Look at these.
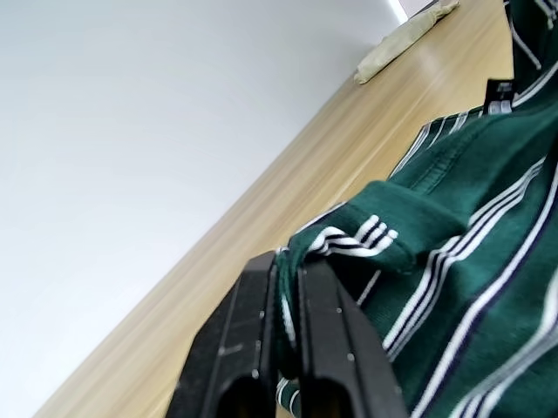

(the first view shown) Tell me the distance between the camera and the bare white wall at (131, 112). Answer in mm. about 531 millimetres
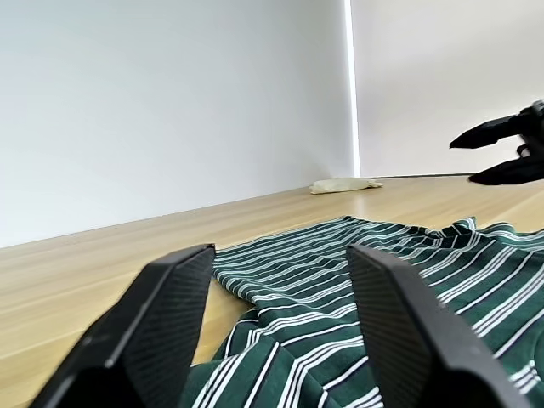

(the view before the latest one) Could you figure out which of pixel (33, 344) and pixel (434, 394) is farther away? pixel (33, 344)
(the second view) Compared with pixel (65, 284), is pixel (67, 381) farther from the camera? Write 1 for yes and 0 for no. 0
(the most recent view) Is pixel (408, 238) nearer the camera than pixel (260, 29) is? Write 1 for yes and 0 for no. 1
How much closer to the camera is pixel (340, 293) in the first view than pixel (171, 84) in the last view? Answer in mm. 622 millimetres
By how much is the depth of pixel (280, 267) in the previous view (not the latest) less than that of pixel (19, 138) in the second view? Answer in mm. 464 millimetres
